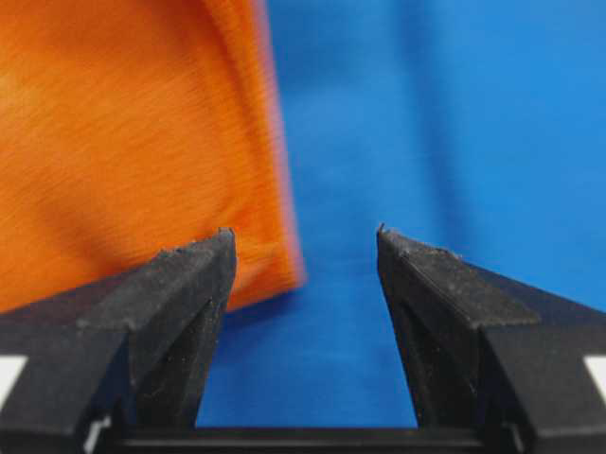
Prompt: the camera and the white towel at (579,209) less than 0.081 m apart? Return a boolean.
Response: I can't see the white towel here.

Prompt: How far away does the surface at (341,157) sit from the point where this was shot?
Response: Along the camera's viewing axis, the surface at (341,157) is 0.213 m out.

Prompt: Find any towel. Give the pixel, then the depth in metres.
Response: (133,143), 0.198 m

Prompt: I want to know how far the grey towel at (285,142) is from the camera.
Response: I can't see the grey towel here.

